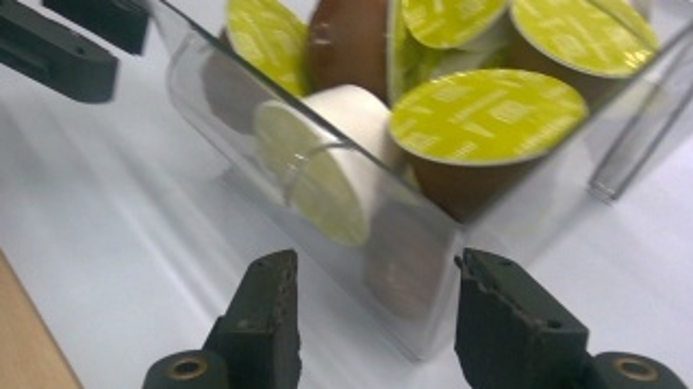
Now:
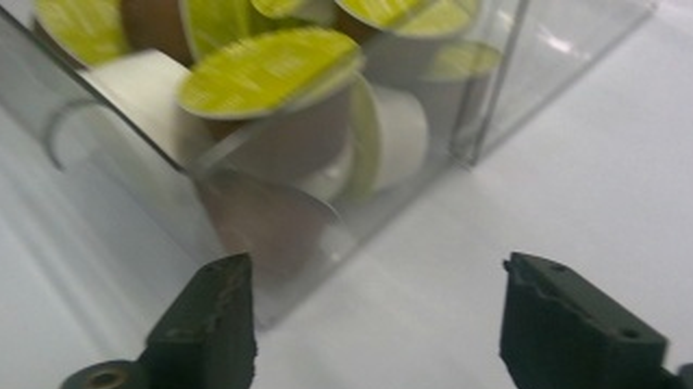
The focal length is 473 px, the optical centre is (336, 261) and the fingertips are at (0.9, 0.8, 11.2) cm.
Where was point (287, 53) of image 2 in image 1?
[500, 95]
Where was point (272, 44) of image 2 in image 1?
[475, 83]
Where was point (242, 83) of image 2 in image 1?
[467, 127]
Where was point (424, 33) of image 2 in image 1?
[614, 73]
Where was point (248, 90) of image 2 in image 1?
[478, 135]
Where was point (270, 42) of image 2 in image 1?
[468, 80]
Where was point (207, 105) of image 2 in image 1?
[438, 150]
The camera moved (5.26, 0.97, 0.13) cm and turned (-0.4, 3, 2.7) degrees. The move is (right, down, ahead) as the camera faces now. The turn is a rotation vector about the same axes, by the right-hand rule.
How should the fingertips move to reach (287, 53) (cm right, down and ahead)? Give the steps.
Same point in image 1: (500, 95)
Lens distortion: small
Corrected for the turn = (500, 95) rotated by (0.4, -3, -2.7) degrees = (465, 87)
Disparity in x = 465 - 287 = 178 px
Pixels from centre = 465 - 336 = 129 px
Depth = (focal length × move right - pixels from centre × move ahead) / disparity = (473 × 5.26 - 129 × 0.13) / 178 = (2487.98 - 16.77) / 178 = 2471.21 / 178 = 13.9 cm
Right of the camera = (x - centre x) × depth / focal length = (287 - 336) × 13.9 / 473 = -1.4 cm
Down from the camera = (y - centre y) × depth / focal length = (53 - 261) × 13.9 / 473 = -6.1 cm
From the fingertips = (right, down, depth) - fingertips = (-1.4, -6.1, 13.9) - (0.9, 0.8, 11.2) = (-2.3, -6.9, 2.7) cm
Would the fingertips close on that exact spot? no
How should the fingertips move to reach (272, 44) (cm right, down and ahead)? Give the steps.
Same point in image 1: (475, 83)
Lens distortion: small
Corrected for the turn = (475, 83) rotated by (0.4, -3, -2.7) degrees = (440, 76)
Disparity in x = 440 - 272 = 168 px
Pixels from centre = 440 - 336 = 104 px
Depth = (focal length × move right - pixels from centre × move ahead) / disparity = (473 × 5.26 - 104 × 0.13) / 168 = (2487.98 - 13.52) / 168 = 2474.46 / 168 = 14.7 cm
Right of the camera = (x - centre x) × depth / focal length = (272 - 336) × 14.7 / 473 = -2.0 cm
Down from the camera = (y - centre y) × depth / focal length = (44 - 261) × 14.7 / 473 = -6.7 cm
From the fingertips = (right, down, depth) - fingertips = (-2.0, -6.7, 14.7) - (0.9, 0.8, 11.2) = (-2.9, -7.5, 3.5) cm
Would the fingertips close on that exact spot? no
